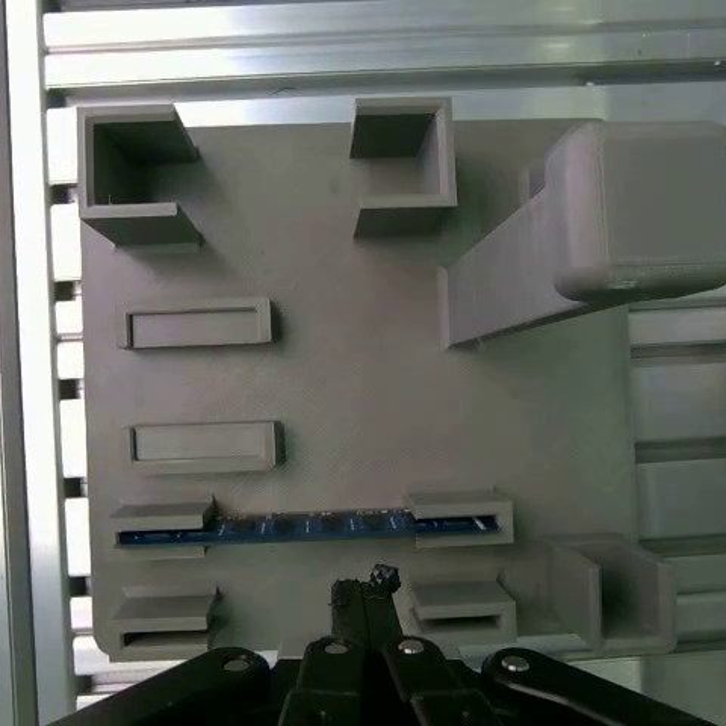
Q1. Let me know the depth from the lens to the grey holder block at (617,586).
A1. That's 22.1 cm.

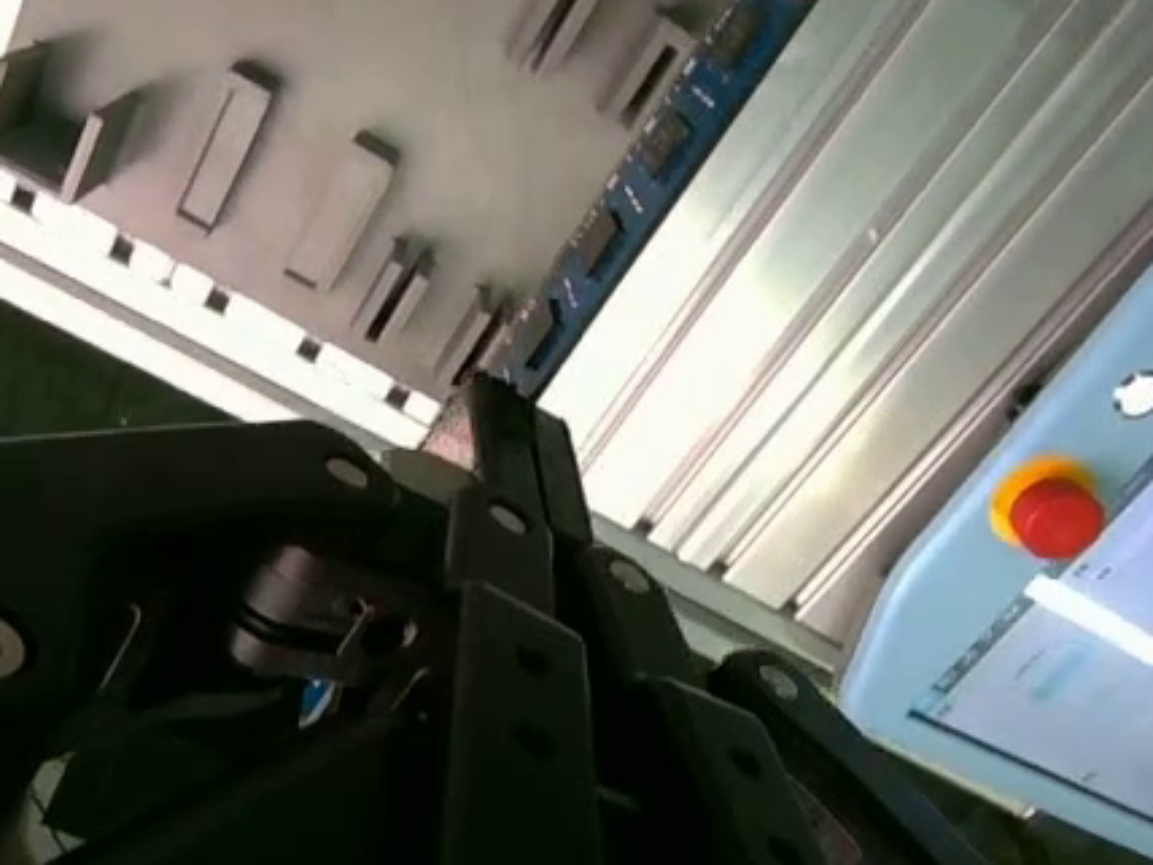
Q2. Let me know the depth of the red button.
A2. That's 37.8 cm.

